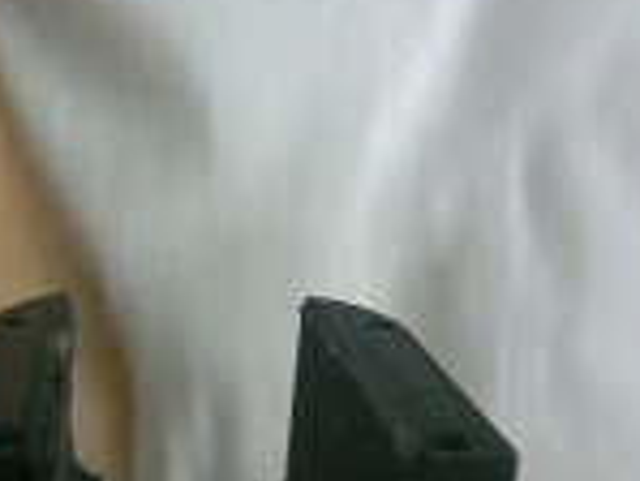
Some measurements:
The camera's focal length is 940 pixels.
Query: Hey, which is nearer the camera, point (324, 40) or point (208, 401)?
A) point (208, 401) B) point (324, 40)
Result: A)
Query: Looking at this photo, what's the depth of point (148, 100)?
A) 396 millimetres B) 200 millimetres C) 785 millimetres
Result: B)
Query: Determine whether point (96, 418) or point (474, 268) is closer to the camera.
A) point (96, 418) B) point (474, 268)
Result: A)
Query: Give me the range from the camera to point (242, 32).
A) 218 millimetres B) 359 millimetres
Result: A)
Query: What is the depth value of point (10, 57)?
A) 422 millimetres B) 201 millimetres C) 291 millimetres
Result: B)
